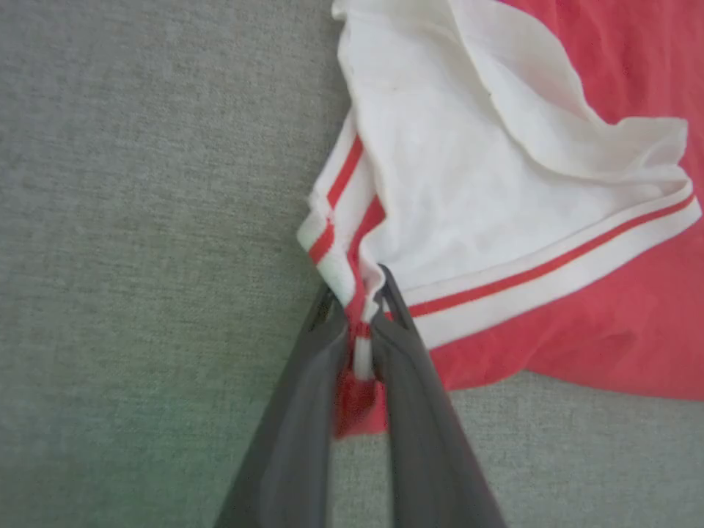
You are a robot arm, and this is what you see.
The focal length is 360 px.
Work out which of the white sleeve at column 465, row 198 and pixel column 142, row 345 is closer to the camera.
Pixel column 142, row 345.
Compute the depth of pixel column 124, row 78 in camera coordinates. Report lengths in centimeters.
Roughly 10.1 cm.
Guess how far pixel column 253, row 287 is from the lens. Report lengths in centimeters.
Roughly 10.6 cm from the viewpoint.
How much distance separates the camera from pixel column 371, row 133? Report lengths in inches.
Depth: 4.4 in.
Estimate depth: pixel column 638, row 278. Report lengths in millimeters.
Roughly 140 mm from the viewpoint.
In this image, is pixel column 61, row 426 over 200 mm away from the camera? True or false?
False.
